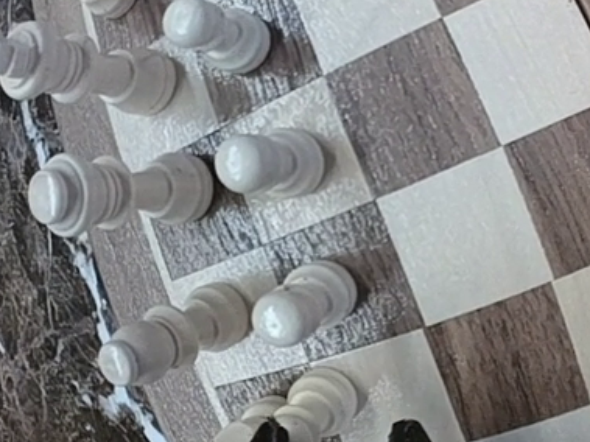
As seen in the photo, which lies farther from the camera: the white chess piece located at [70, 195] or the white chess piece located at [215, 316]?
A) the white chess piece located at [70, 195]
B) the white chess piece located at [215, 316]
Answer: B
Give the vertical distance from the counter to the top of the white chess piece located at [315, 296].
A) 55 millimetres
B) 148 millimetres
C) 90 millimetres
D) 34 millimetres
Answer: A
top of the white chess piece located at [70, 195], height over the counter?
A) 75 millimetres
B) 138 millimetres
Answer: A
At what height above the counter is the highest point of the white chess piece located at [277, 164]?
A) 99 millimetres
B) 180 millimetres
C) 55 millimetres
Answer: C
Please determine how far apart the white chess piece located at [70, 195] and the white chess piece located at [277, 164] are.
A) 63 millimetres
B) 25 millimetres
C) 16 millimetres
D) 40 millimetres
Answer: D
